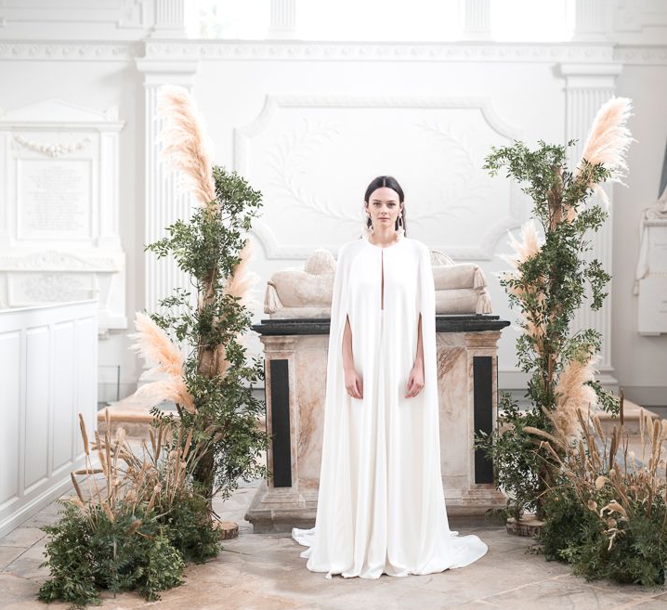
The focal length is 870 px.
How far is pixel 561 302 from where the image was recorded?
199 inches

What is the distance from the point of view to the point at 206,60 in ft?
31.5

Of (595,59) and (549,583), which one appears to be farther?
(595,59)

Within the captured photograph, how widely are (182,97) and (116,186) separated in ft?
17.0

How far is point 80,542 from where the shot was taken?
13.4 feet

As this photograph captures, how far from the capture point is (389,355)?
4351 millimetres

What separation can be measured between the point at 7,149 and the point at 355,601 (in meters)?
7.54

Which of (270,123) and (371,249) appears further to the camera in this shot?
(270,123)

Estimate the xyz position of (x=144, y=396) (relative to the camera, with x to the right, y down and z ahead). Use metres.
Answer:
(-1.91, 0.93, 8.78)

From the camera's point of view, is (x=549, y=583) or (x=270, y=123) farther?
(x=270, y=123)

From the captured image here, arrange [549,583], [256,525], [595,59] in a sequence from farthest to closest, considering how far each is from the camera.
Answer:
[595,59] → [256,525] → [549,583]

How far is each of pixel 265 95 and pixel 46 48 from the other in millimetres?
2481

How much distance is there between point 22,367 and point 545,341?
3.15m

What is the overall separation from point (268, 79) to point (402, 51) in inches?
59.6

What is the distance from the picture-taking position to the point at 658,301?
380 inches

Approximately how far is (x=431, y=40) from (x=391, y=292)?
608 cm

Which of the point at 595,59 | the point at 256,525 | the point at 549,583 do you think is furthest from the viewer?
the point at 595,59

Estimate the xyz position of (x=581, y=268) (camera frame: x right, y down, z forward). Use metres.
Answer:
(2.81, -0.41, 9.86)

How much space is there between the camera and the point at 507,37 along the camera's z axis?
1004 centimetres

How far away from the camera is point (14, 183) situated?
9734 millimetres

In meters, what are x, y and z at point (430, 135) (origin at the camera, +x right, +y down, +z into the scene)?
(1.08, -1.89, 9.67)

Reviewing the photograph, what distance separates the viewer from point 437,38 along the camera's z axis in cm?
993

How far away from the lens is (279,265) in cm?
968
